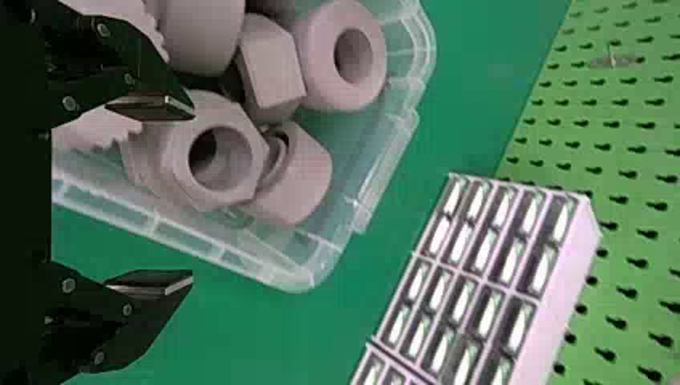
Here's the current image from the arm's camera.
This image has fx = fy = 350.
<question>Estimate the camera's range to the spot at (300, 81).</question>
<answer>11.5 inches</answer>
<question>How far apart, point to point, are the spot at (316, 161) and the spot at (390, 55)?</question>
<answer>5.6 inches</answer>
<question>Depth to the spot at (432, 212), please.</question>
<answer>24.5 inches</answer>
